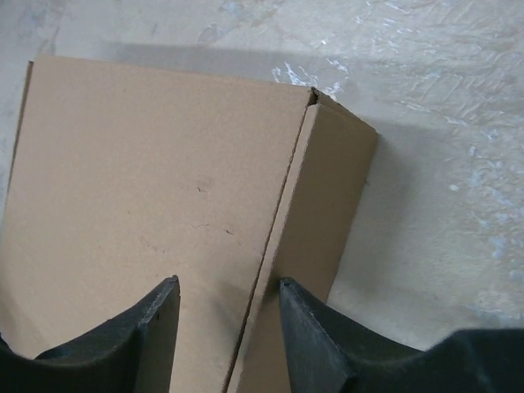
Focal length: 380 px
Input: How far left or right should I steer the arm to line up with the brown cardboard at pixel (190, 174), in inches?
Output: 0.7 inches left, approximately.
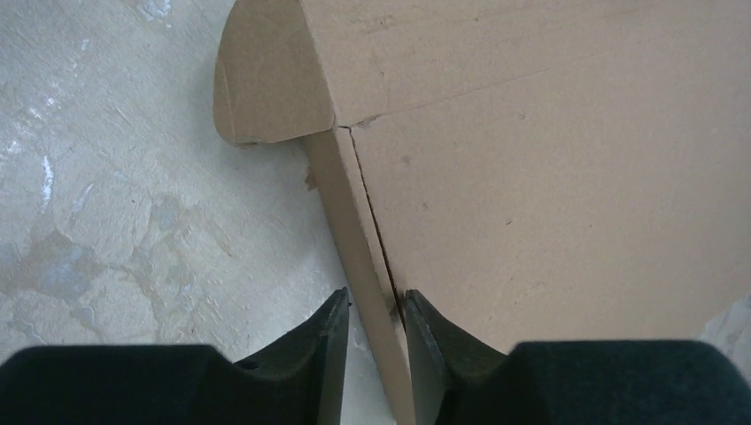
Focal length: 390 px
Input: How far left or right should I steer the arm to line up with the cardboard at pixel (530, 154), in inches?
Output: 2.6 inches right, approximately.
